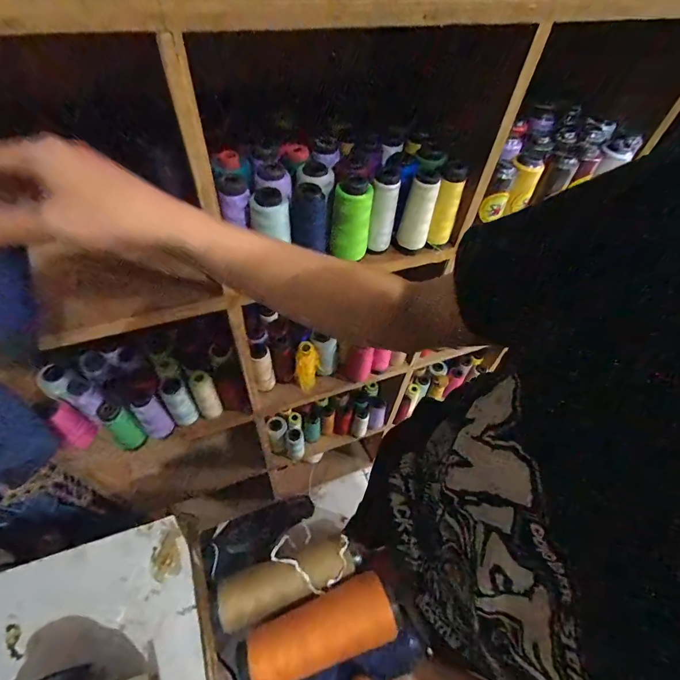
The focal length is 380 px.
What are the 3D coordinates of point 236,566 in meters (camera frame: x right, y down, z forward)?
(-0.299, 0.657, 1.093)

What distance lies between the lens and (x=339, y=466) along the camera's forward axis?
1336mm

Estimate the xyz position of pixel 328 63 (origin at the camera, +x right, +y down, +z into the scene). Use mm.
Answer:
(-13, -326, 445)

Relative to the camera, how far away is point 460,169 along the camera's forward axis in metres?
0.469

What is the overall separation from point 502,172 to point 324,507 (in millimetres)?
1130

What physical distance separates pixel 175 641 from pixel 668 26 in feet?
3.108

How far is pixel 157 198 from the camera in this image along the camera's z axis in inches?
10.03

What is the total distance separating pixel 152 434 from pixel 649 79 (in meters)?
0.951

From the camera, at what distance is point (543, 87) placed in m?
0.507

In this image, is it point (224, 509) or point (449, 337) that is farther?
point (224, 509)

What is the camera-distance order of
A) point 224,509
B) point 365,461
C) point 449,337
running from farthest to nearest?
point 365,461 > point 224,509 > point 449,337

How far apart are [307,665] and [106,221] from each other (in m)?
0.319

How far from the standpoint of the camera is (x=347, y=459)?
135.1 centimetres

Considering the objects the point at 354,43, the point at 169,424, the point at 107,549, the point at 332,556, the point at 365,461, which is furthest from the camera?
the point at 365,461

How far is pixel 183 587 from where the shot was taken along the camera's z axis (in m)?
0.506

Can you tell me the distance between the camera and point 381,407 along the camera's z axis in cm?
101.3

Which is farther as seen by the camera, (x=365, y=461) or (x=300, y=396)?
(x=365, y=461)

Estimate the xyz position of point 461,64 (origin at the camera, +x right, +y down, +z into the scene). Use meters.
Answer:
(0.124, -0.281, 0.385)

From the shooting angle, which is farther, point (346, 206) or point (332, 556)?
point (332, 556)

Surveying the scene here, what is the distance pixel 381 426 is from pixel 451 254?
59.2 cm

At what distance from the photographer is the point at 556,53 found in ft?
1.400

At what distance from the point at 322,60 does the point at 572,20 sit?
0.259 meters

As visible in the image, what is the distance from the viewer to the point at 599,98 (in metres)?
0.558
